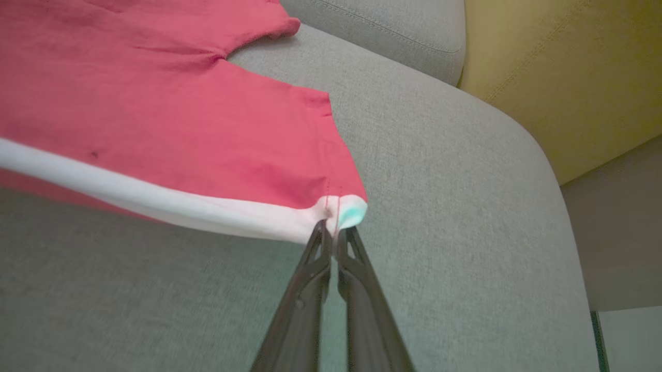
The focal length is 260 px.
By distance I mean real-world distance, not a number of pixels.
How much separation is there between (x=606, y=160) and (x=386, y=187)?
54.4 cm

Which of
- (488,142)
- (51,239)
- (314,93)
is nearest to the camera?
(51,239)

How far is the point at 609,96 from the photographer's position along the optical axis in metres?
0.356

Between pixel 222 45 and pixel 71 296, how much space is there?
209 mm

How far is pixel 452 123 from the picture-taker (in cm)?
27.9

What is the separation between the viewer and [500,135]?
0.305 m

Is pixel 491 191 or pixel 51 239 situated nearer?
pixel 51 239

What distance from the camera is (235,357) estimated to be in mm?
135

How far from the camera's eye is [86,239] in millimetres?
135

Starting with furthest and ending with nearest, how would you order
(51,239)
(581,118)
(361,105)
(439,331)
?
1. (581,118)
2. (361,105)
3. (439,331)
4. (51,239)

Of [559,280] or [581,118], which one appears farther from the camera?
[581,118]

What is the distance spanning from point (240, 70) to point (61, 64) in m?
0.117

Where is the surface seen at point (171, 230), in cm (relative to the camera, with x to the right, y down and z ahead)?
(-9.3, 1.4, 14.8)

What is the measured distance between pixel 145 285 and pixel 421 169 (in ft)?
0.707

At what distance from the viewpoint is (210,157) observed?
6.09 inches

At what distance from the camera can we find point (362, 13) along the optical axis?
41.6 cm

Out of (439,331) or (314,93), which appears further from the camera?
(314,93)

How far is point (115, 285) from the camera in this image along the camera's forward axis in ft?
0.431

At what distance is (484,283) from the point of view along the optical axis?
0.196 meters

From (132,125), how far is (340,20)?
0.399 metres

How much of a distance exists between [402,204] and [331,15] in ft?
1.271

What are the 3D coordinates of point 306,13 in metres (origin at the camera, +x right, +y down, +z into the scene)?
(-0.041, -0.324, 0.419)

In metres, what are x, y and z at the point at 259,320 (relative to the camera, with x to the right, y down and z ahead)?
(-0.041, 0.064, 0.144)
